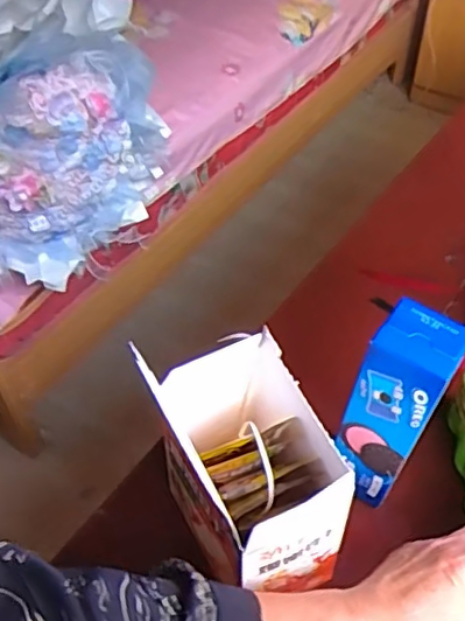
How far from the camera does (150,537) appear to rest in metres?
0.561

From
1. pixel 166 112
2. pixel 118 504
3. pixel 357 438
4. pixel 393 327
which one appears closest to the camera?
pixel 393 327

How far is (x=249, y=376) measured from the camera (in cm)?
49.9

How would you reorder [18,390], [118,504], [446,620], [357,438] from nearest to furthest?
[446,620]
[357,438]
[118,504]
[18,390]

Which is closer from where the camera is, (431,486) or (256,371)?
(256,371)

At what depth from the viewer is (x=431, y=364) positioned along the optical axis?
0.421 metres

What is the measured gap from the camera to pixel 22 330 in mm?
1400

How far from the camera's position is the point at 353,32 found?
7.533ft

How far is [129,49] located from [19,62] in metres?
0.197

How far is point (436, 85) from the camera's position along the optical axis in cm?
267.1

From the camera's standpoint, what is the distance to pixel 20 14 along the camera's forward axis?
1.103 m

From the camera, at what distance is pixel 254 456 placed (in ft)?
1.482

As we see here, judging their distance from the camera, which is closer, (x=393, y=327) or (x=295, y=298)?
(x=393, y=327)

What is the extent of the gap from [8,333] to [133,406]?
525 millimetres

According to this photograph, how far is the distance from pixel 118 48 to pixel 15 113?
0.215 metres

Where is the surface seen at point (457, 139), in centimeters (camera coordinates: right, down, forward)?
(28.6, -21.3, 87.7)

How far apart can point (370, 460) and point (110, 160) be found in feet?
3.121

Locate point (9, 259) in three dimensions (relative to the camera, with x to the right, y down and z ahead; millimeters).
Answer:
(-395, -85, 1234)

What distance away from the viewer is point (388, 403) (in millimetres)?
452

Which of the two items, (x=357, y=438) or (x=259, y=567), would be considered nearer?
(x=259, y=567)

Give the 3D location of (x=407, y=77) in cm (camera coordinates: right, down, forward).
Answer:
(68.0, -88.6, 270.5)

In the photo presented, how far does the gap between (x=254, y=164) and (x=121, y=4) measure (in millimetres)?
825

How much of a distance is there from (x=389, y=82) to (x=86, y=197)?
1.757m
